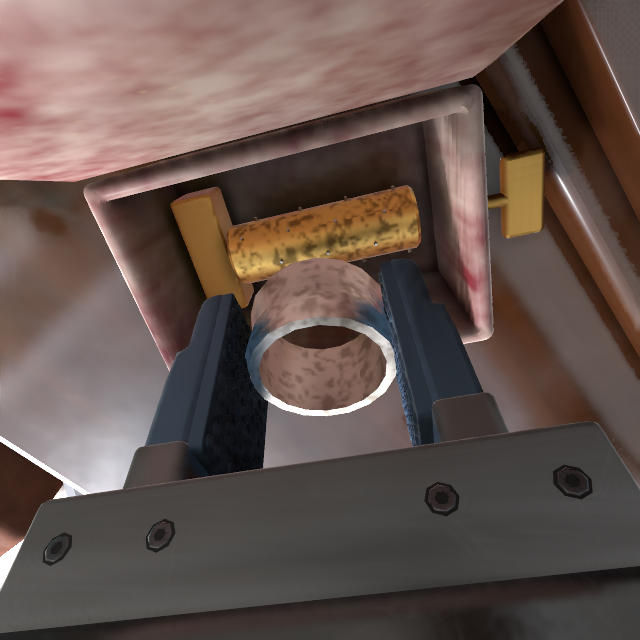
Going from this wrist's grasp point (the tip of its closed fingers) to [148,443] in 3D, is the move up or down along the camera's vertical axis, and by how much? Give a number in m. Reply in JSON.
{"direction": "down", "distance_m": 0.025}

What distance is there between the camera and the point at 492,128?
0.199 meters

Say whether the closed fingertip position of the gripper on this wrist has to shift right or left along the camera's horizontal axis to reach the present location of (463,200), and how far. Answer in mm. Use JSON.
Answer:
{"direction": "right", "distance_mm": 53}

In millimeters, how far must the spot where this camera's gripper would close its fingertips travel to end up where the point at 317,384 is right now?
23

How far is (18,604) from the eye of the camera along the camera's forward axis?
6.0cm

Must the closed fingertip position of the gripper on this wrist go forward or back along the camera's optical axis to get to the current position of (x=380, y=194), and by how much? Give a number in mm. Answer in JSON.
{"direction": "forward", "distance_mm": 46}

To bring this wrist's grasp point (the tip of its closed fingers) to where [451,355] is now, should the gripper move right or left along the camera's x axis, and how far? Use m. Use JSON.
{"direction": "right", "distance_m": 0.028}

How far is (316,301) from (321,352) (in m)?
0.048

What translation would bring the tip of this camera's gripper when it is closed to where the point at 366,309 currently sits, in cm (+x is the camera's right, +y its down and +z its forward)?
(1.3, -0.4, -2.0)

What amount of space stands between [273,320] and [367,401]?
0.142ft

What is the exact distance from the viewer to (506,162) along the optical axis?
0.166 m

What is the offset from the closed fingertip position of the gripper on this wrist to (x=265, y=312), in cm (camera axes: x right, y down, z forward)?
(-1.5, -0.3, -1.4)

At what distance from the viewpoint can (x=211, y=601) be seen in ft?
0.180

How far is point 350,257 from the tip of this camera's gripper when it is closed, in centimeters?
6.2

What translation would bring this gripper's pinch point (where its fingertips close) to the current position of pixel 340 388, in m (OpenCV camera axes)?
(0.007, 0.022, 0.007)

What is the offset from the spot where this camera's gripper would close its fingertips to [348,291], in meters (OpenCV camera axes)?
(0.009, -0.009, -0.015)

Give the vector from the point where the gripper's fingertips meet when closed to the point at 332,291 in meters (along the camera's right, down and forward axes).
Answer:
(0.004, -0.009, -0.017)

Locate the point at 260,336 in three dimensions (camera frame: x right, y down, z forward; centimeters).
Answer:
(-1.6, 0.5, 11.2)

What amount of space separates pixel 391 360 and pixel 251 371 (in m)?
0.041

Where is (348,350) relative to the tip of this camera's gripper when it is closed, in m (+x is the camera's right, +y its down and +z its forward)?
(0.011, 0.010, 0.018)
